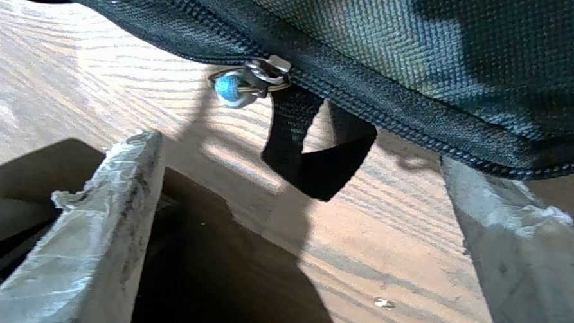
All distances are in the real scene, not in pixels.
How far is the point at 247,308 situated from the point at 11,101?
321mm

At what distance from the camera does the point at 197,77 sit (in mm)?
319

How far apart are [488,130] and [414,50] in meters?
0.027

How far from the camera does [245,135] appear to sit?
32.6 centimetres

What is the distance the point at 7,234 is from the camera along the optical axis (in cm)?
34.0

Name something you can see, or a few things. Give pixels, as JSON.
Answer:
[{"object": "zipper slider", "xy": [268, 74]}]

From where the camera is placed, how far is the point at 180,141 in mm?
352

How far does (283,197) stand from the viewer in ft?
1.111

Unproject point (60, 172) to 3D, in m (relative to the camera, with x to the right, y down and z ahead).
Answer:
(-0.244, 0.011, 0.434)

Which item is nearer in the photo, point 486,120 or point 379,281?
point 486,120

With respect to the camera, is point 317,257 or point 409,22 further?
point 317,257

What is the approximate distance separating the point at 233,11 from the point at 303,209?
0.242m

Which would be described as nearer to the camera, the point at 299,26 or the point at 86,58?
the point at 299,26

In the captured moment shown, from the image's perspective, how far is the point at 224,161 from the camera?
1.128 ft

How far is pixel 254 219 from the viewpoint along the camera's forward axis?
14.16 inches

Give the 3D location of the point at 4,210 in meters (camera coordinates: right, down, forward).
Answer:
(-0.279, 0.048, 0.394)

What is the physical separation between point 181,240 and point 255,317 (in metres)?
0.109

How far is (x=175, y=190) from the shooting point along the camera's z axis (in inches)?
14.95
